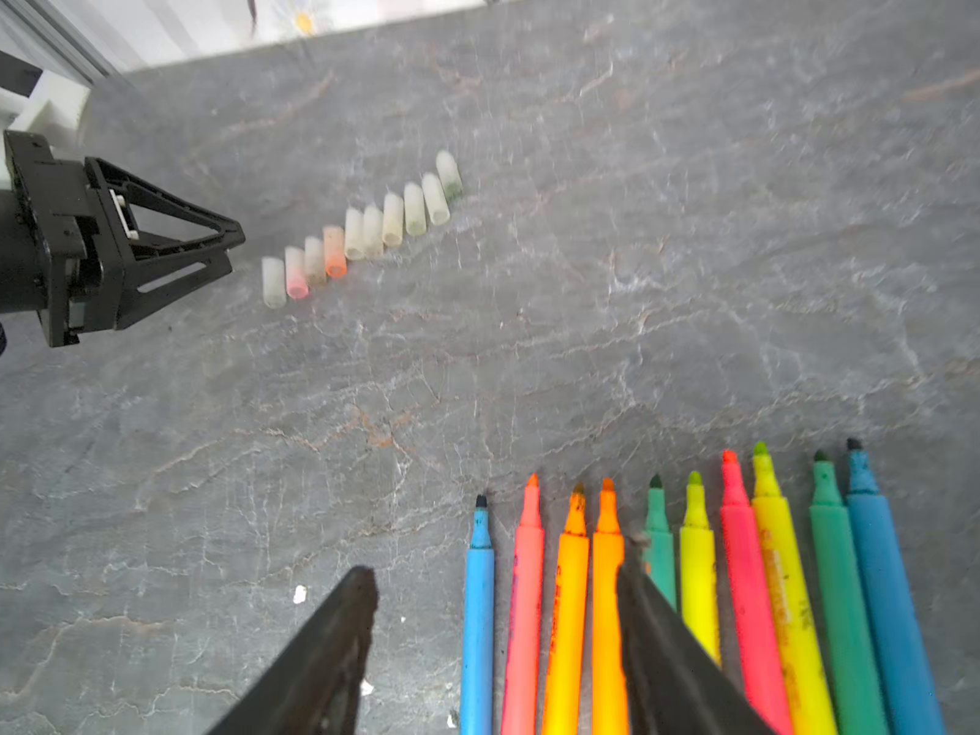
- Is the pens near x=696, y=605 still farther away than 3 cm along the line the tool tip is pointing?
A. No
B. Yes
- B
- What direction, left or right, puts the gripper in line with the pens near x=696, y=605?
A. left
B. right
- B
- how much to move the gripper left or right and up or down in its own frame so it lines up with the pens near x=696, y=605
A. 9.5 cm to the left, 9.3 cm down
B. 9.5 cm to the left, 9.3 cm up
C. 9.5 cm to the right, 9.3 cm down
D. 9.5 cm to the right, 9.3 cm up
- C
